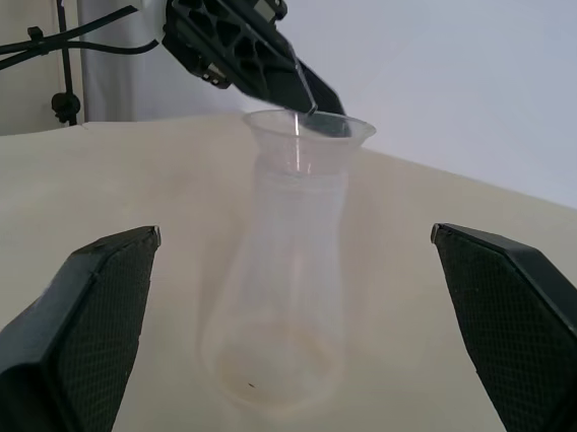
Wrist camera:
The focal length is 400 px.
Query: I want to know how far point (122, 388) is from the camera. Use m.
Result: 0.075 m
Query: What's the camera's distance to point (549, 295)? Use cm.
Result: 6.4 cm
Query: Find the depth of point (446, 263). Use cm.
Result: 9.6 cm
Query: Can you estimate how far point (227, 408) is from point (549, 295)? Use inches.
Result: 7.1 in
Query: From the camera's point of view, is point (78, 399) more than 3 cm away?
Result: Yep
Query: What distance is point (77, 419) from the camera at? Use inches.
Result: 2.3 in
